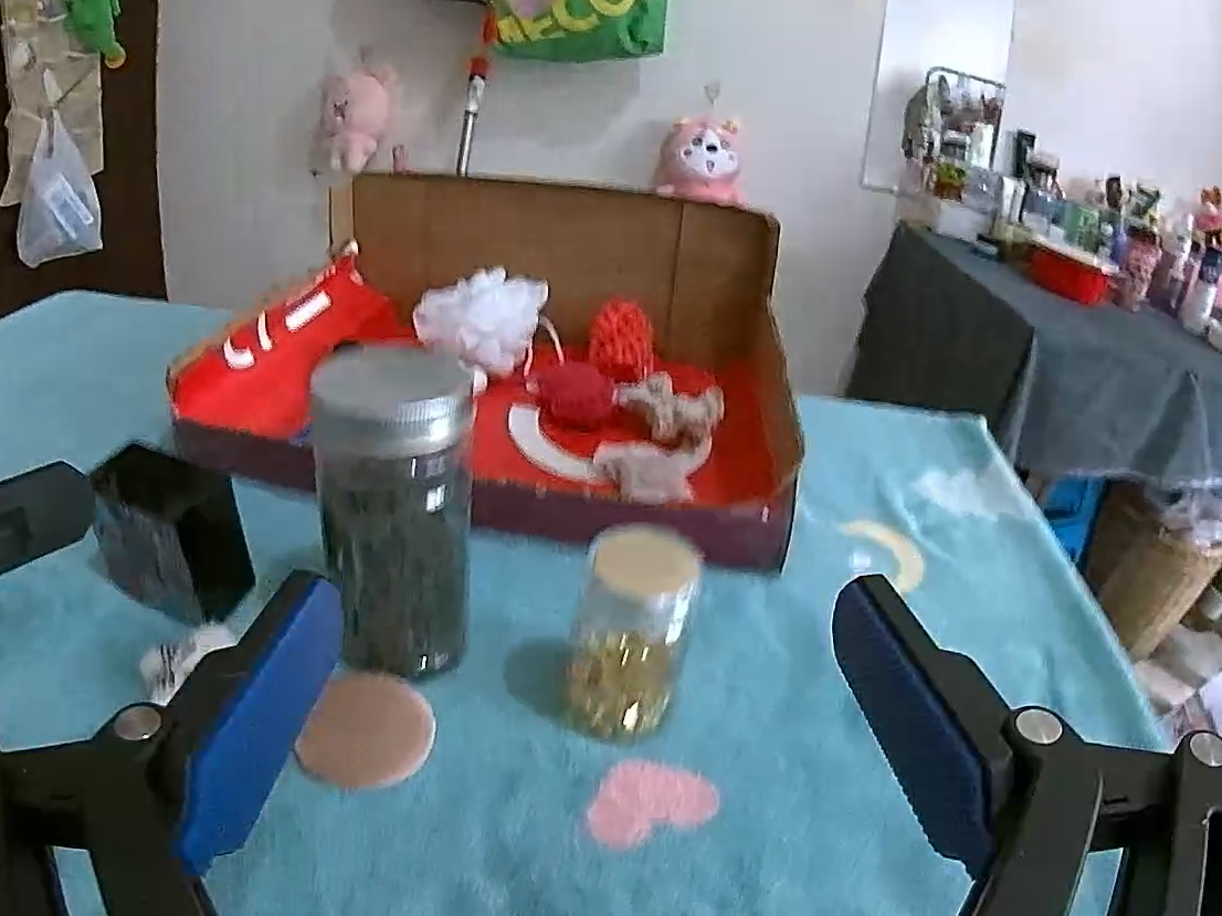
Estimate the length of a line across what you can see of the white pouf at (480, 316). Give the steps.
Real span ≈ 9.1 cm
Edges: (422, 296), (535, 335)
Apparent span = √((535 - 422)² + (335 - 296)²) = 120 px
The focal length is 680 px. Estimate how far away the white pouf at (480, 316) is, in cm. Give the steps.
Depth = focal length × real span / apparent span = 680 × 9.1 / 120 = 51.6 cm
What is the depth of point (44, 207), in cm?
105.0
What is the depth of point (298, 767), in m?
0.210
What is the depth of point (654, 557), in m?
0.229
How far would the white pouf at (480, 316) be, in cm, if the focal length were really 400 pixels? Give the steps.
Depth = focal length × real span / apparent span = 400 × 9.1 / 120 = 30.3 cm
